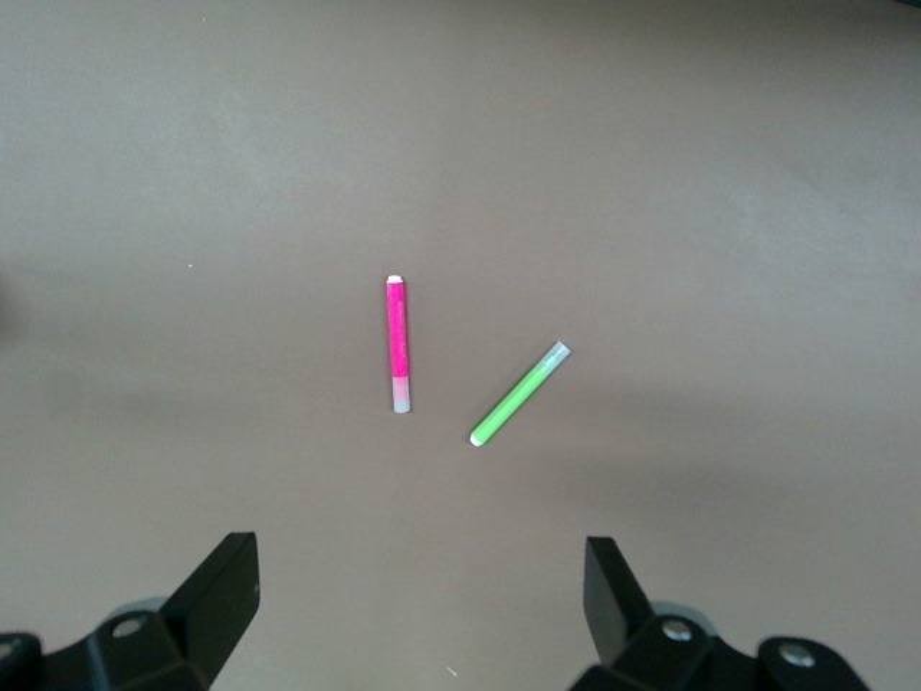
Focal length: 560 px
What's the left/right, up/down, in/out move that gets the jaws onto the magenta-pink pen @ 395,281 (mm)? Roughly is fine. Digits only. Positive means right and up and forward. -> (-50, 80, 371)
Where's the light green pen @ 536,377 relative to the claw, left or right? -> right
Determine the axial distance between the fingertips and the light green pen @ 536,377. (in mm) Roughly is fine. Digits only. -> 379
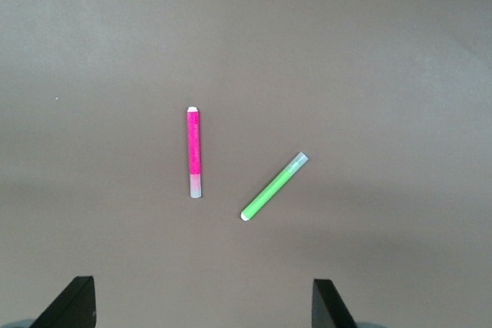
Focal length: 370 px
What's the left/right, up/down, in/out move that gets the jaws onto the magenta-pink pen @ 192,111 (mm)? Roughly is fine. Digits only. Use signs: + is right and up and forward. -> (-41, 77, 372)
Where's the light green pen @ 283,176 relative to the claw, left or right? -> right
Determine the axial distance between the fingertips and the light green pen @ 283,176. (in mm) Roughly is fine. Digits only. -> 380
